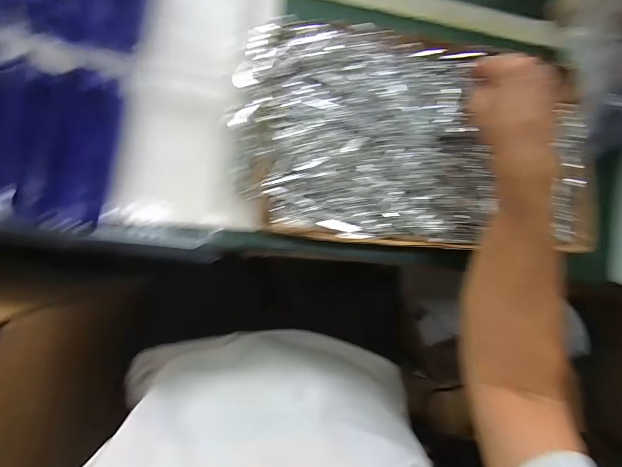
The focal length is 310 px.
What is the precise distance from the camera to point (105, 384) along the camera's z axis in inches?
18.51

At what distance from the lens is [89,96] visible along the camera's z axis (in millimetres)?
341

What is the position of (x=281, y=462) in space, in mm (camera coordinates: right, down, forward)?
(-28, 212, 284)

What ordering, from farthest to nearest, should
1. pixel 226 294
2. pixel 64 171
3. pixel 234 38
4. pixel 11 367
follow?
1. pixel 226 294
2. pixel 234 38
3. pixel 64 171
4. pixel 11 367

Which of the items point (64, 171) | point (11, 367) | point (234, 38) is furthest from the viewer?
point (234, 38)

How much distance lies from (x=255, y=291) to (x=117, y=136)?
292mm

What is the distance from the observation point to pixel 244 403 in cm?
34.3

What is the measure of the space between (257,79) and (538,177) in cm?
31.1

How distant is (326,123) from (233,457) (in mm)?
353

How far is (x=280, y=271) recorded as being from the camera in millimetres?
524

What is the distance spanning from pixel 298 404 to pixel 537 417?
239mm

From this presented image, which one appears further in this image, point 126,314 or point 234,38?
point 126,314

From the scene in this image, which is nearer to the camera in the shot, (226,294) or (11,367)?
(11,367)

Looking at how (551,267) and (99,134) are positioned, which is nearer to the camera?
(551,267)

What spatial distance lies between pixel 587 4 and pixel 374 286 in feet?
1.608

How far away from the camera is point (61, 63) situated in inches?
13.33

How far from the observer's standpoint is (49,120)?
0.332 metres

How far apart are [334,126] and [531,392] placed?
0.342 meters

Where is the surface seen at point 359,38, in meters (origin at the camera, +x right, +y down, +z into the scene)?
(0.058, -0.233, 0.368)

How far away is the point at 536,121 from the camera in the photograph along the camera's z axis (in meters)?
0.282

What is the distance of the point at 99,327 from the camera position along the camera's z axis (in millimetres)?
478

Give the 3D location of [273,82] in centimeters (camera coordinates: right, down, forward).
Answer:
(-4.3, -17.5, 35.7)

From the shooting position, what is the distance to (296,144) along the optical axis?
34.6 cm
